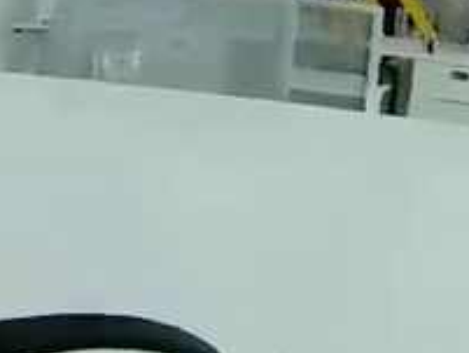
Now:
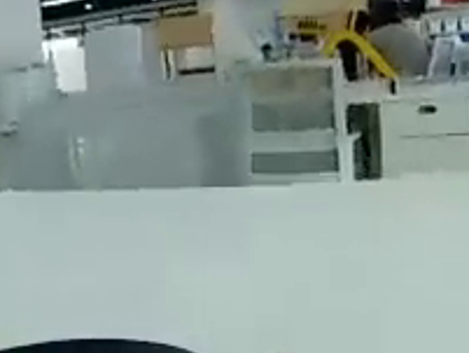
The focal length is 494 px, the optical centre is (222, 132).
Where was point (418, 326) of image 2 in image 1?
[460, 256]
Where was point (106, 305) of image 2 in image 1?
[129, 186]
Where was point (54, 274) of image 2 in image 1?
[76, 153]
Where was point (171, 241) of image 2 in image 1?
[202, 140]
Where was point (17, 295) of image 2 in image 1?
[34, 167]
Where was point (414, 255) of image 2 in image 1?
[453, 193]
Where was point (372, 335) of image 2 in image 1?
[412, 257]
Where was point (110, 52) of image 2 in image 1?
out of view
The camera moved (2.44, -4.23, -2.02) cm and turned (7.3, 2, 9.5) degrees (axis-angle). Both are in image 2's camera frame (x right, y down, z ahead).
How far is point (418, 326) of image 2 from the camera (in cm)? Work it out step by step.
In image 1: (460, 256)
Lens distortion: too large to triangulate
Depth by eye ≈ 30.5 cm
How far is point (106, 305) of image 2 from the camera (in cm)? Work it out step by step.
In image 1: (129, 186)
Lens distortion: too large to triangulate
Depth by eye ≈ 39.2 cm
